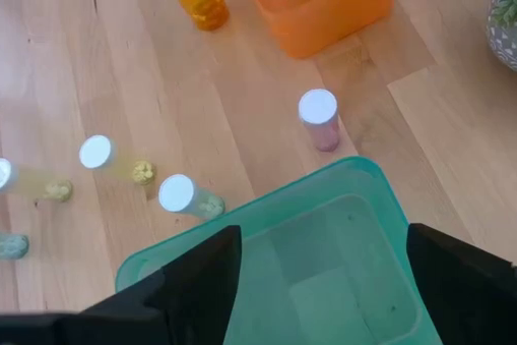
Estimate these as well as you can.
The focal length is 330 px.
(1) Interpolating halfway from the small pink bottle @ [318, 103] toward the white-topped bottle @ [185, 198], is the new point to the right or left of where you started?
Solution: left
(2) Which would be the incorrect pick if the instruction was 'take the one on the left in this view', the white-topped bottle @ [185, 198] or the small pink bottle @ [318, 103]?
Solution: the small pink bottle
